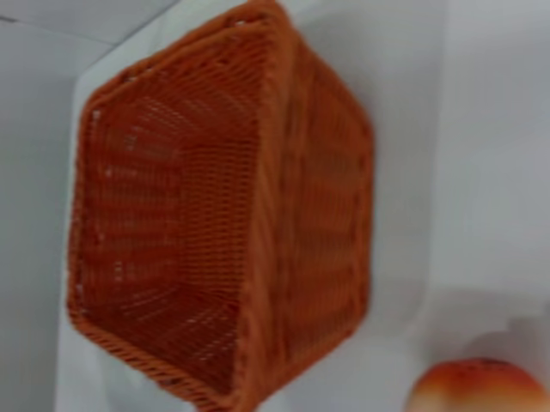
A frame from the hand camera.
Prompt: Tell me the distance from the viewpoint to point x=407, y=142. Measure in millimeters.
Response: Depth: 285 mm.

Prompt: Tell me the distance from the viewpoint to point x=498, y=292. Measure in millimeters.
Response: Depth: 240 mm.

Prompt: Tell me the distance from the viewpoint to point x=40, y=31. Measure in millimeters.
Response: Depth: 592 mm.

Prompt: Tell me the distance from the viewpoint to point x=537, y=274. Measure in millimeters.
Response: Depth: 227 mm.

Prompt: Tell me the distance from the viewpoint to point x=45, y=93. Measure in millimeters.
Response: Depth: 725 mm.

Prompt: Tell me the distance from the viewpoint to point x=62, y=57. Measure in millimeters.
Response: Depth: 661 mm.

